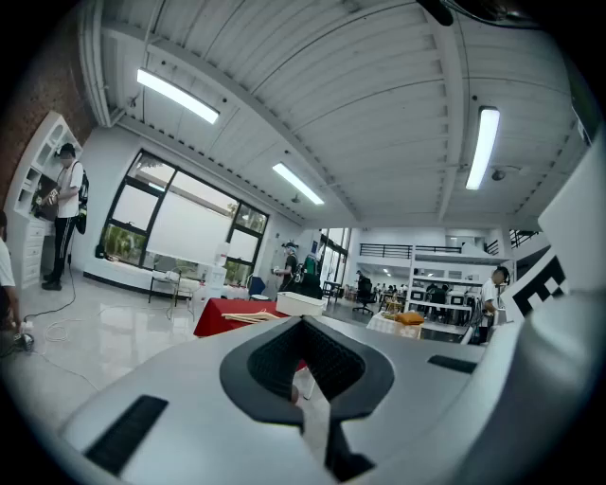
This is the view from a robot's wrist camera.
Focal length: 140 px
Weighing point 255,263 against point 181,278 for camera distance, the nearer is point 181,278.
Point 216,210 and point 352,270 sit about 5.1 m from each other.
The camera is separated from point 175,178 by 2.3 m.
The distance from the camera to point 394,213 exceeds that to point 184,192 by 0.6 m.
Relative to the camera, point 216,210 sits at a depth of 3.1 m.
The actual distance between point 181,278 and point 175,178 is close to 2.2 m.
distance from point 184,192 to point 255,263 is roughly 2.5 m
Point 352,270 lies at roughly 5.5 m from the camera.
